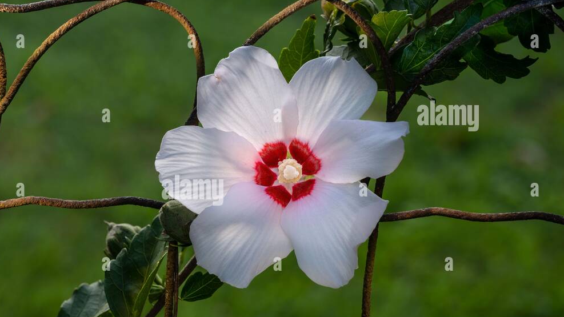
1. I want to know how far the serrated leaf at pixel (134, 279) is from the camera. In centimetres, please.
50.4 centimetres
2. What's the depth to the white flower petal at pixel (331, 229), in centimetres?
46.3 centimetres
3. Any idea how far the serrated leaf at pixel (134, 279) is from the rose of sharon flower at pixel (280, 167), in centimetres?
8.3 centimetres
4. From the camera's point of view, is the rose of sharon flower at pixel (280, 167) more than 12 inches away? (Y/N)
Y
